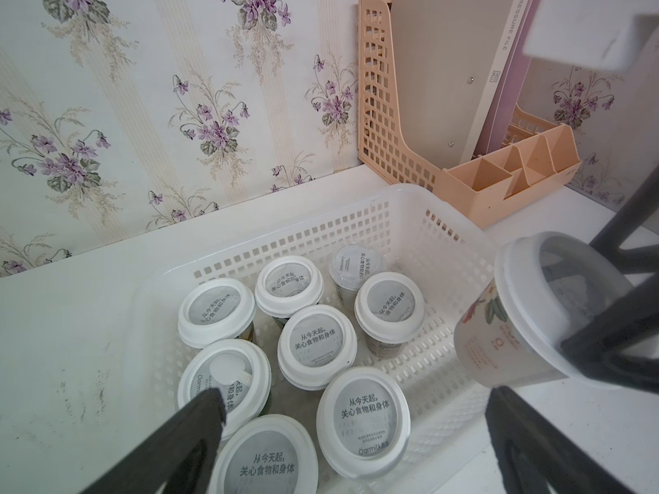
- the white perforated basket at (308, 230) offset from the gripper tips along pointing direction: 25 cm.
- sideways offset of the white perforated basket at (308, 230) from fingertips: Left by 6 cm.
